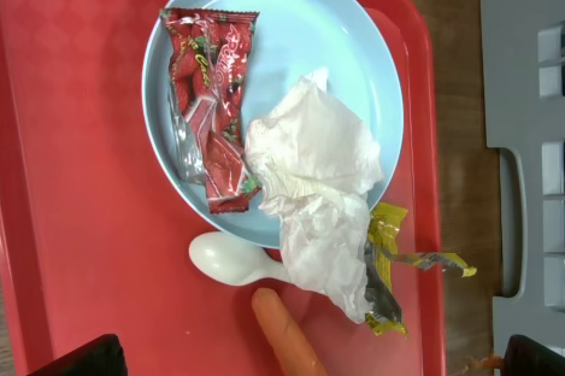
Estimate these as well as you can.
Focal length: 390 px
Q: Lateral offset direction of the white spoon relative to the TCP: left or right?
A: Left.
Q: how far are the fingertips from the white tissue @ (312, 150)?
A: 15.4 cm.
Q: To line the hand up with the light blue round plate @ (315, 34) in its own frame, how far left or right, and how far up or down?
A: Left: 0.1 cm / up: 6.7 cm.
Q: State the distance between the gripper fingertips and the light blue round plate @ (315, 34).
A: 24.5 cm.
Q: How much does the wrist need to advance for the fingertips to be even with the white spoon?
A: 14.1 cm.
